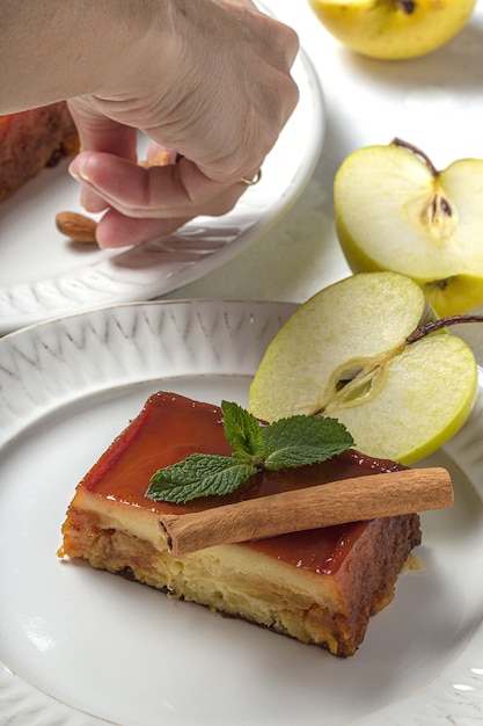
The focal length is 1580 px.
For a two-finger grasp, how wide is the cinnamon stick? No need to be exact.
11 millimeters
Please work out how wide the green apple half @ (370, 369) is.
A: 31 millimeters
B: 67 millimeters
B
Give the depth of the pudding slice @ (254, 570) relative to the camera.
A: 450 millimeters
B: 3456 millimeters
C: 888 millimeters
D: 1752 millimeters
A
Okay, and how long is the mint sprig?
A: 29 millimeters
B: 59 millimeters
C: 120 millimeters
B
